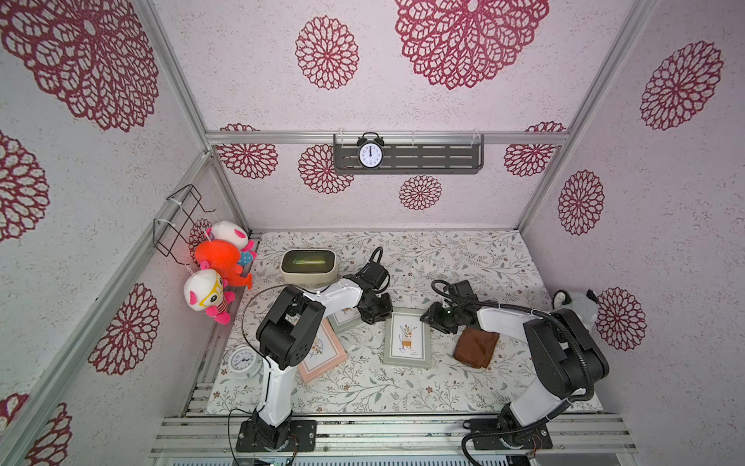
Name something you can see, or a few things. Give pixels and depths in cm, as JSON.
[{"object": "black alarm clock", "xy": [370, 153], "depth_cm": 91.3}]
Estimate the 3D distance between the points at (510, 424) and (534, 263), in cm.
66.0
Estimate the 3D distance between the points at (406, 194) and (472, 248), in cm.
35.4
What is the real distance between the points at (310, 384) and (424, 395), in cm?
33.1
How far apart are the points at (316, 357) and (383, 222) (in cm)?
63.3
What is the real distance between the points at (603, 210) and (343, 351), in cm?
87.8
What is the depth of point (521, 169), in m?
1.067
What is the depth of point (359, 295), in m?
0.709
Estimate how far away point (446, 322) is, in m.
0.843
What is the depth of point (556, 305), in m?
0.798
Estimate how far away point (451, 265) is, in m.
1.127
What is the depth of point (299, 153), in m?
1.006
